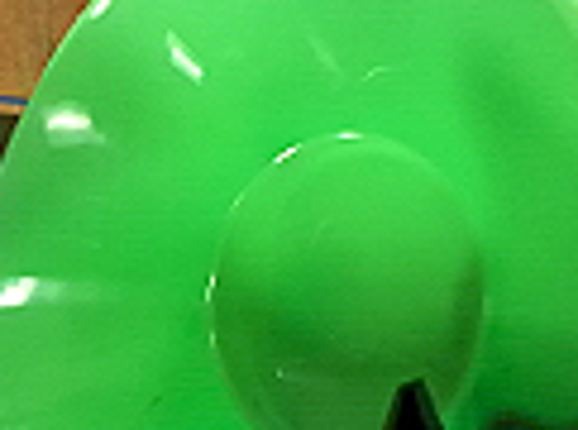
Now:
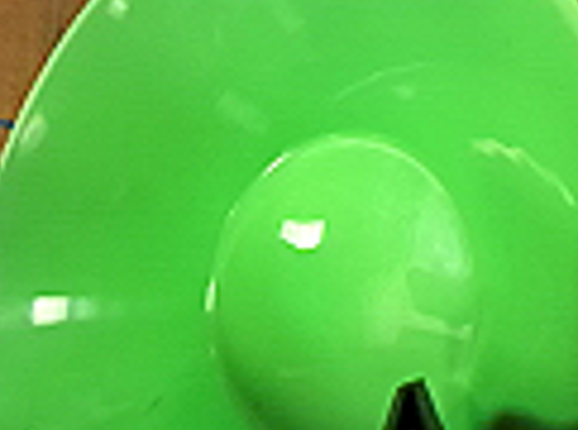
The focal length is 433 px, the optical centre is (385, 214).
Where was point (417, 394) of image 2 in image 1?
on the gripper
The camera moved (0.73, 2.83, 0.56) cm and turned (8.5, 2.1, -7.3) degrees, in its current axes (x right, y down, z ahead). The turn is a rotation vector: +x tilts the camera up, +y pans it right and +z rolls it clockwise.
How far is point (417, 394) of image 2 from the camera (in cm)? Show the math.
Same point in image 1: it moves with the camera, so can't triangulate
Estimated depth ≈ 9.5 cm
